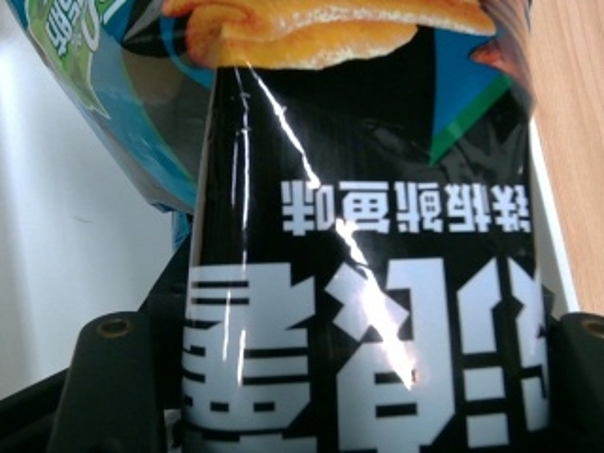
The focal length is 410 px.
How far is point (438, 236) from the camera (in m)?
0.060
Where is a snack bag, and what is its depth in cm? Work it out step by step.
Location: (365, 333)
Edge pixels: (192, 233), (532, 217)
Apparent size = sqrt((532 - 192)^2 + (233 - 217)^2) = 340 px
Physical size ≈ 5.2 cm
Distance = focal length * physical size / apparent size = 410 * 5.2 / 340 = 6.3 cm
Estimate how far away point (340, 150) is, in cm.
5.8
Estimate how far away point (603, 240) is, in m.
0.251
